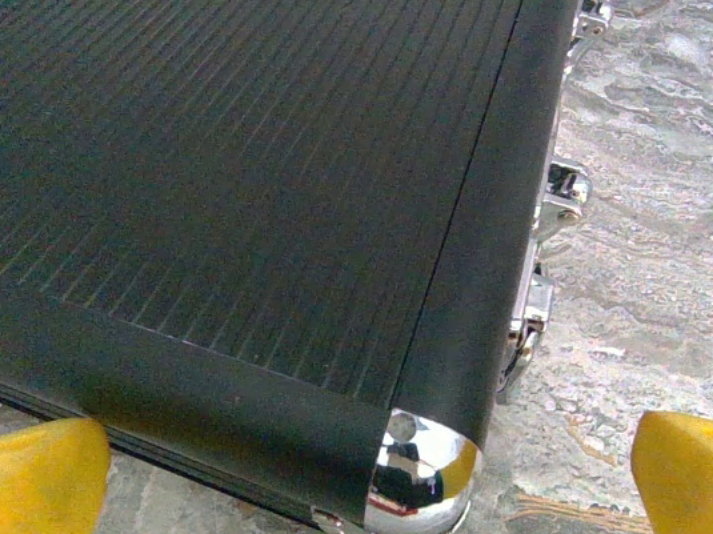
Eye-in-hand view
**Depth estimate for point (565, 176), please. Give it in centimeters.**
14.5 centimeters

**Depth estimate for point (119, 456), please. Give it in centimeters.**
14.3 centimeters

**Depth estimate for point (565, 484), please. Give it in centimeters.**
13.6 centimeters

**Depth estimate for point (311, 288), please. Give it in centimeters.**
9.8 centimeters

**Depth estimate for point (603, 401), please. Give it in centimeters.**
14.8 centimeters

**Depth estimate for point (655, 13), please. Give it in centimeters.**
25.3 centimeters

